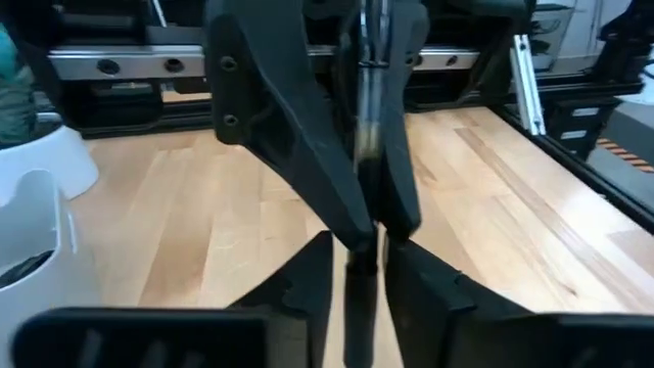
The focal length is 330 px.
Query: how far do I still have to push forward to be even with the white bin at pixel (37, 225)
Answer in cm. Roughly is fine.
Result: approx. 16 cm
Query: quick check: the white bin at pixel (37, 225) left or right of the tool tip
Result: left
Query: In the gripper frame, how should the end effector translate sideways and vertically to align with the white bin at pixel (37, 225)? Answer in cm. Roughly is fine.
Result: left: 26 cm and down: 7 cm
